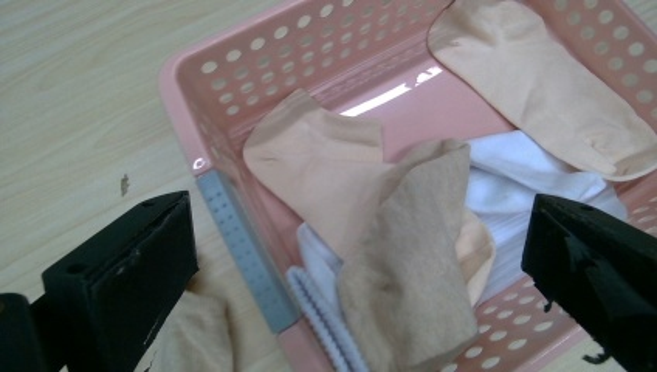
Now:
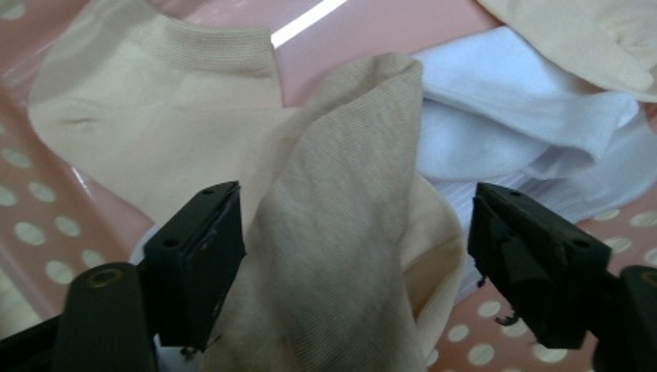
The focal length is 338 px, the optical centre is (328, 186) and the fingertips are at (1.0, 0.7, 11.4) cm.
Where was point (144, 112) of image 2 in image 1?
[304, 158]
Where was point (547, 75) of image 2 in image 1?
[546, 160]
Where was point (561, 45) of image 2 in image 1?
[555, 144]
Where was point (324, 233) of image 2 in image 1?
[418, 223]
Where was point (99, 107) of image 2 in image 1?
[280, 153]
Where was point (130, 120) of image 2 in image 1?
[296, 161]
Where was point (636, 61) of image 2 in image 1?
[604, 157]
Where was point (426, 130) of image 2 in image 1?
[471, 183]
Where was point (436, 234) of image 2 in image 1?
[476, 242]
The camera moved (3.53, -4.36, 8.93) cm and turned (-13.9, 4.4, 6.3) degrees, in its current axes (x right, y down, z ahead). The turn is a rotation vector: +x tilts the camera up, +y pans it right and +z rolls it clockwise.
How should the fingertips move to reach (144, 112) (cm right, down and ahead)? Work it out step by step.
Match in image 1: (304, 158)
Lens distortion: small
Corrected for the turn = (304, 158) rotated by (13.9, -4.4, -6.3) degrees = (268, 76)
Parallax in x = 268 - 144 = 124 px
Pixels from centre = 268 - 328 = -60 px
Depth = (focal length * move right - pixels from centre * move ahead) / parallax = (338 * 3.53 - (-60) * 8.93) / 124 = (1193.14 - (-535.8)) / 124 = 1728.94 / 124 = 13.9 cm
Right of the camera = (x - centre x) * depth / focal length = (144 - 328) * 13.9 / 338 = -7.6 cm
Down from the camera = (y - centre y) * depth / focal length = (112 - 186) * 13.9 / 338 = -3.0 cm
Offset = (right, down, depth) - fingertips = (-7.6, -3.0, 13.9) - (1.0, 0.7, 11.4) = (-8.6, -3.7, 2.5) cm
Between the fingers? no
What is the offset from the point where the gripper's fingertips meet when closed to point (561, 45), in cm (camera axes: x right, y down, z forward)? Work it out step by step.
Match in image 1: (555, 144)
Lens distortion: small
Corrected for the turn = (555, 144) rotated by (13.9, -4.4, -6.3) degrees = (523, 36)
Parallax in x = 523 - 561 = -38 px
Pixels from centre = 523 - 328 = 195 px
Depth = (focal length * move right - pixels from centre * move ahead) / parallax = (338 * 3.53 - 195 * 8.93) / (-38) = (1193.14 - 1741.35) / (-38) = -548.21 / (-38) = 14.4 cm
Right of the camera = (x - centre x) * depth / focal length = (561 - 328) * 14.4 / 338 = 9.9 cm
Down from the camera = (y - centre y) * depth / focal length = (45 - 186) * 14.4 / 338 = -6.0 cm
Offset = (right, down, depth) - fingertips = (9.9, -6.0, 14.4) - (1.0, 0.7, 11.4) = (8.9, -6.7, 3.0) cm
Between the fingers? no
